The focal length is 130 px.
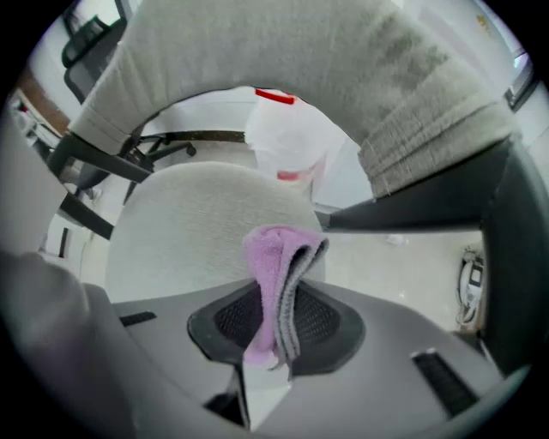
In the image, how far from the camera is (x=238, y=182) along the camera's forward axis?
204 mm

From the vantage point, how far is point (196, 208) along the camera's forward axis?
18.9 centimetres

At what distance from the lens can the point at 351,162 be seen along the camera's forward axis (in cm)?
37.2

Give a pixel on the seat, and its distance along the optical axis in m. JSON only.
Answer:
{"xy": [193, 223], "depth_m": 0.183}

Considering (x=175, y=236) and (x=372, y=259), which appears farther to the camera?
(x=372, y=259)

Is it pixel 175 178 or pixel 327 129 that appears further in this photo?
pixel 327 129

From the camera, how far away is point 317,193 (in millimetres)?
588

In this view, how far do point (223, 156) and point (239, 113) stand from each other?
0.296 meters

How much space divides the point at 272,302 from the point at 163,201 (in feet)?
0.805

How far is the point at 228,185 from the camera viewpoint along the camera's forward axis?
0.201 metres

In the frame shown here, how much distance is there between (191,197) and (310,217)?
19.6 cm

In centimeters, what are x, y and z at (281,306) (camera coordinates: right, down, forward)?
(0.3, 7.0, 8.9)

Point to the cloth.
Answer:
[276,282]

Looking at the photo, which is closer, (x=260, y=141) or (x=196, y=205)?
(x=196, y=205)

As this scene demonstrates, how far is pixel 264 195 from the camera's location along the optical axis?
0.198m

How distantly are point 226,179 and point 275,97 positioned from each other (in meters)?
0.219

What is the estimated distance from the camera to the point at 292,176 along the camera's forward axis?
47.8cm

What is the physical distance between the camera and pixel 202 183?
0.202 metres

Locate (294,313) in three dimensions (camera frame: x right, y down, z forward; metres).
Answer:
(0.014, 0.081, 0.094)
